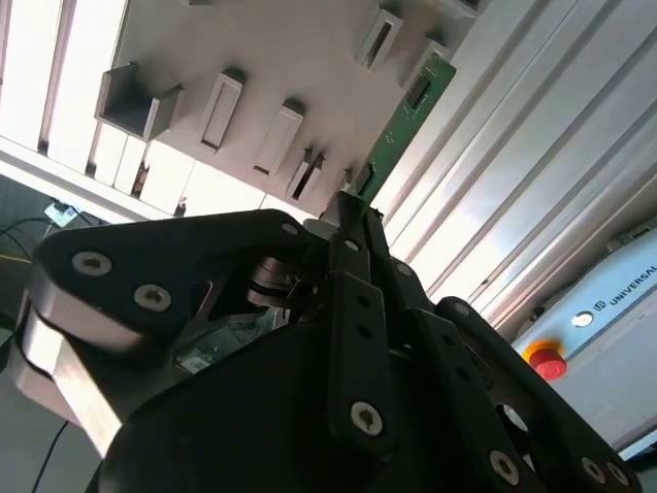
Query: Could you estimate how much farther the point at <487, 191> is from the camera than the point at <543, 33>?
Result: ~62 mm
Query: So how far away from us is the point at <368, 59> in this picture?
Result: ~272 mm
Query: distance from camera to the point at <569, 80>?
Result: ~288 mm
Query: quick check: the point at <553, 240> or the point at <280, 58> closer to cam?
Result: The point at <280, 58>
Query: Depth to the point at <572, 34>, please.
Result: ~273 mm
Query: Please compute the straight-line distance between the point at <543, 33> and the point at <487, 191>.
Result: ~118 mm
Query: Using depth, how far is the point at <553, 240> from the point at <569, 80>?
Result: ~135 mm
